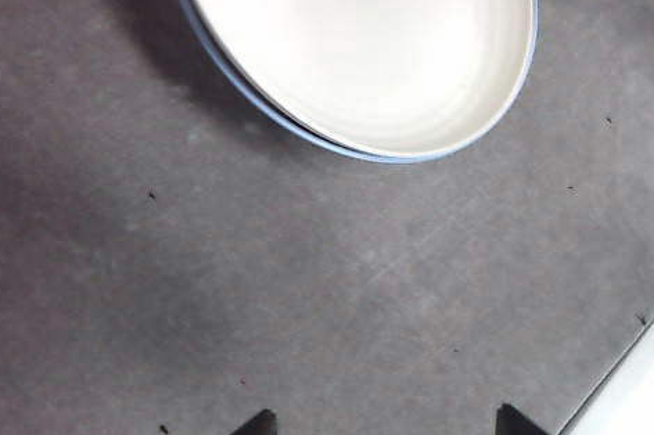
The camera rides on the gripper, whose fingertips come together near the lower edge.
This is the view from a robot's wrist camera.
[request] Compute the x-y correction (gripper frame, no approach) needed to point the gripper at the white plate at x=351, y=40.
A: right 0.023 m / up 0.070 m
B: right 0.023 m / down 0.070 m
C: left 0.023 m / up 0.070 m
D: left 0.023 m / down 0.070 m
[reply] C
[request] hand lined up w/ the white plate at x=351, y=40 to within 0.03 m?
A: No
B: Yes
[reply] A
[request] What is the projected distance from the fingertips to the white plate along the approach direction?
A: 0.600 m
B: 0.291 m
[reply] B
